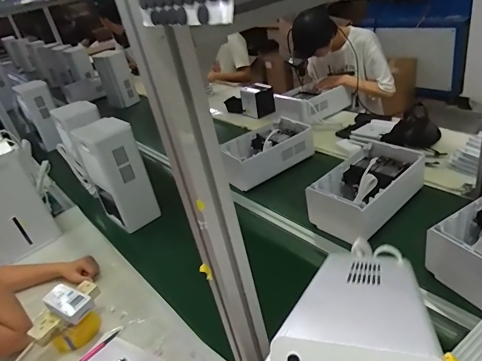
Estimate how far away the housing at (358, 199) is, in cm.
116.2
